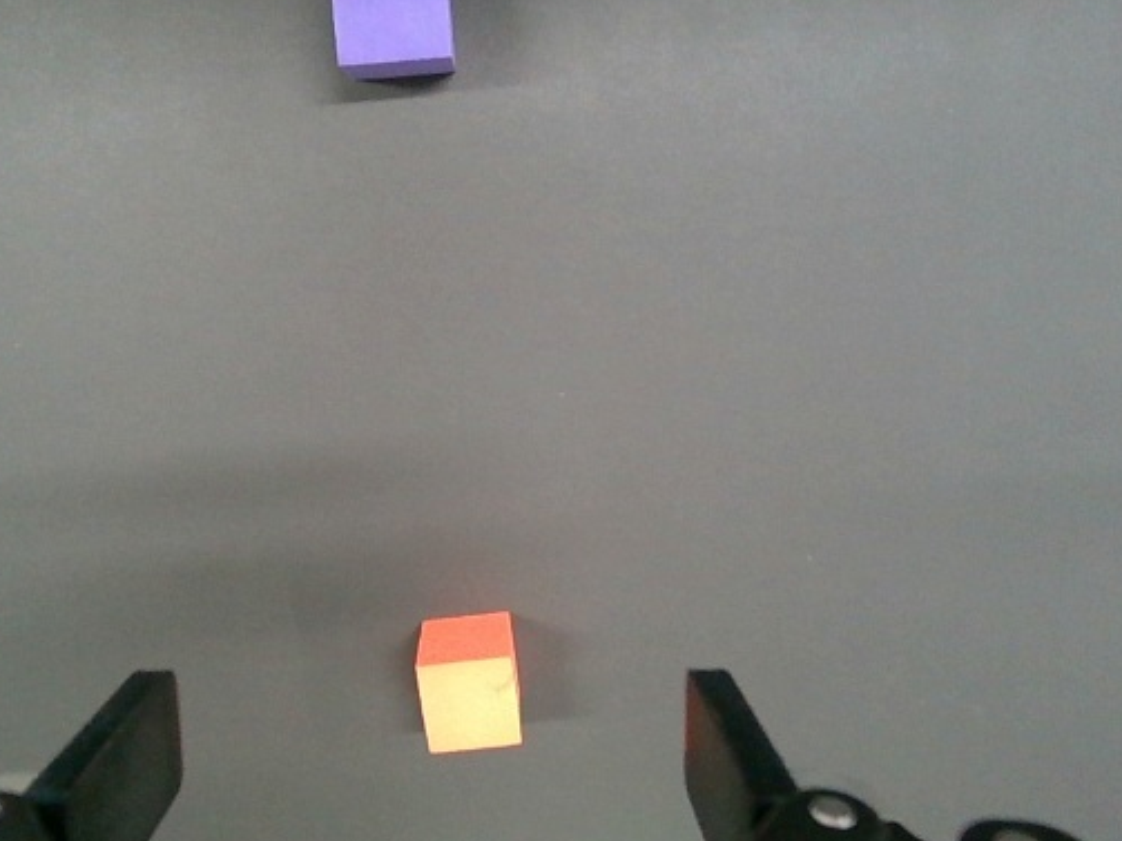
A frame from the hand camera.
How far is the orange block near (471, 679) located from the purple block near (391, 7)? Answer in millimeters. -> Close to 388 millimeters.
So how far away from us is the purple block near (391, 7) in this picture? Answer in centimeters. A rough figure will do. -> 45 centimeters from the camera.
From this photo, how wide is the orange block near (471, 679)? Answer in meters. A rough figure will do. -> Probably around 0.06 meters.
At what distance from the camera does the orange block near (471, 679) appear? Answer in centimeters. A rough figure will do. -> Around 53 centimeters.
